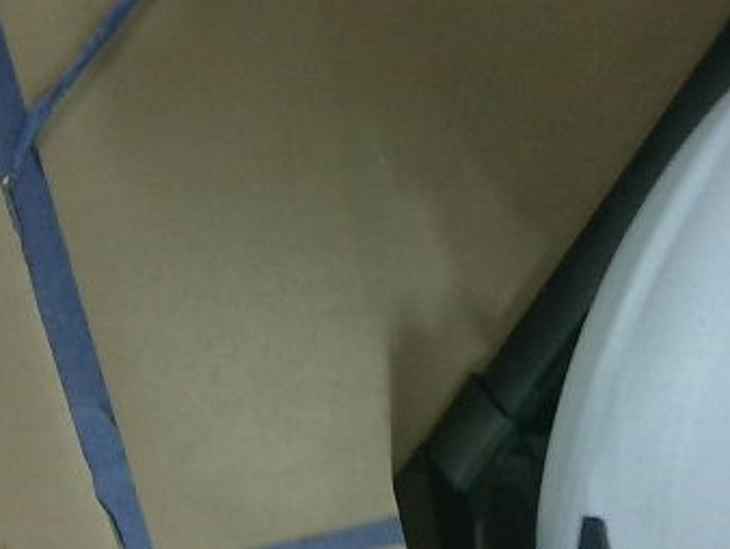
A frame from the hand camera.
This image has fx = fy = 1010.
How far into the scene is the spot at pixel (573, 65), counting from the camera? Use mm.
About 250 mm
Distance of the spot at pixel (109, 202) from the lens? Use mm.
About 254 mm
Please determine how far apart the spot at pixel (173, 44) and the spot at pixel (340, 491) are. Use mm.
About 135 mm
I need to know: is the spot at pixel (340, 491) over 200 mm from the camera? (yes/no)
Yes
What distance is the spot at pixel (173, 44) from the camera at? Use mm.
About 239 mm
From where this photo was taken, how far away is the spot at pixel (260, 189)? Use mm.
About 256 mm
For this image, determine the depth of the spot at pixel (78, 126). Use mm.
About 245 mm
